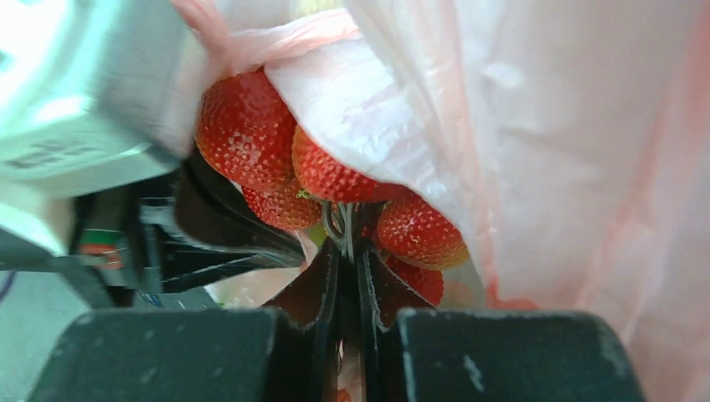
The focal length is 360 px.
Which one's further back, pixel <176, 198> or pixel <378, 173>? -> pixel <176, 198>
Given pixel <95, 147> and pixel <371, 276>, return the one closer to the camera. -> pixel <95, 147>
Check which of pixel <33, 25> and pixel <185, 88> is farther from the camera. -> pixel <185, 88>
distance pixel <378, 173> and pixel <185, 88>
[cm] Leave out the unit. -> 5.4
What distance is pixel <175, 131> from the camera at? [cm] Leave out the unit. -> 8.3
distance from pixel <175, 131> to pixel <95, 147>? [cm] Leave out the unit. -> 1.6
